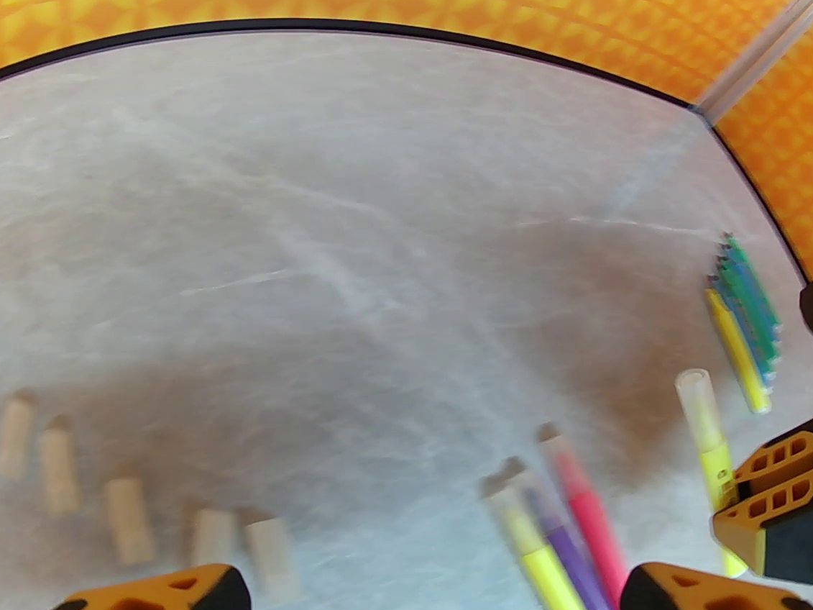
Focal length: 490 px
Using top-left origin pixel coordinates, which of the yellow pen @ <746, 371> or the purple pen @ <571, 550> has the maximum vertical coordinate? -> The purple pen.
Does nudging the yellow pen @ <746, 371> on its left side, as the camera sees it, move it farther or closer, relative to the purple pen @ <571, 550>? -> Farther.
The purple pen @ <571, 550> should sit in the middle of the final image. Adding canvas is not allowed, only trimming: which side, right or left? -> Left.
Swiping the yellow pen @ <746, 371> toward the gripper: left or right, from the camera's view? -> Left.
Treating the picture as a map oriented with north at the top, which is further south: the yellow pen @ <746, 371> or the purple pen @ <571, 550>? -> The purple pen.
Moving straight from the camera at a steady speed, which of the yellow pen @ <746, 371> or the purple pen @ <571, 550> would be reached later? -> The yellow pen.
